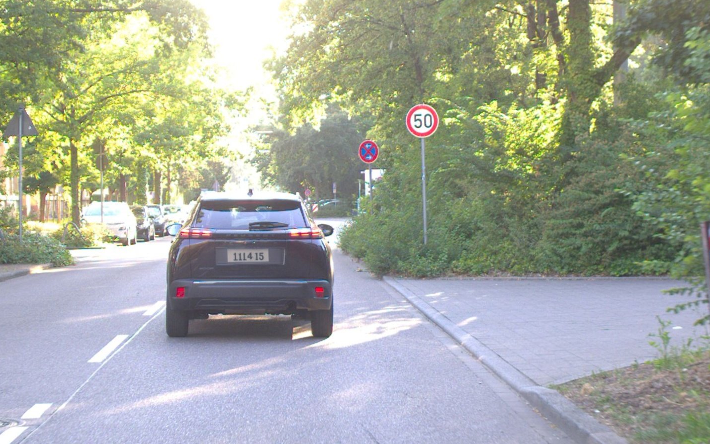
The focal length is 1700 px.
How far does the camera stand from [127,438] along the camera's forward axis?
10841 millimetres

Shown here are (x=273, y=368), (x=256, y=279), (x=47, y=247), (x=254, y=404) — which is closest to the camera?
(x=254, y=404)

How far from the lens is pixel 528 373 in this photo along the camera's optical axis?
14251mm

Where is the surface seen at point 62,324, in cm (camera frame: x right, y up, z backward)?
(-346, -120, -2003)

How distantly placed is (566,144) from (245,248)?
15019 millimetres

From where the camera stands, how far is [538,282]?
86.2 feet

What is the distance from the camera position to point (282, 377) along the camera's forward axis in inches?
569

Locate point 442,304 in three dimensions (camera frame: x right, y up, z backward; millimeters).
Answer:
(1156, -1080, -22517)

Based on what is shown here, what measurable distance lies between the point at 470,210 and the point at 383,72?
17.0 meters

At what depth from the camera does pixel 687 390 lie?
11.4m

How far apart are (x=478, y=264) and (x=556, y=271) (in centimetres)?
180

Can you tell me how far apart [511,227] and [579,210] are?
2382 millimetres

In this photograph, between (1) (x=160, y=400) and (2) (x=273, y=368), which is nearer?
(1) (x=160, y=400)

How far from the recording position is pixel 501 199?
31.1 meters

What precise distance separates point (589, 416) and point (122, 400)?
358 cm

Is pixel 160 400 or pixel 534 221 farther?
pixel 534 221

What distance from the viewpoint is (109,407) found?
40.5 feet

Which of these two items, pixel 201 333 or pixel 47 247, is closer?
pixel 201 333

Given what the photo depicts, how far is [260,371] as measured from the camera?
1490 centimetres

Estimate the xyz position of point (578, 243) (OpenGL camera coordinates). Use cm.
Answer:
(369, -35, -2831)

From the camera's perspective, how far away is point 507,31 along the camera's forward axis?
42.2 m

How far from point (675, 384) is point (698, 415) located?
1.49 meters

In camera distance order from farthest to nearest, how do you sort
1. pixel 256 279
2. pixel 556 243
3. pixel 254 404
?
pixel 556 243 → pixel 256 279 → pixel 254 404
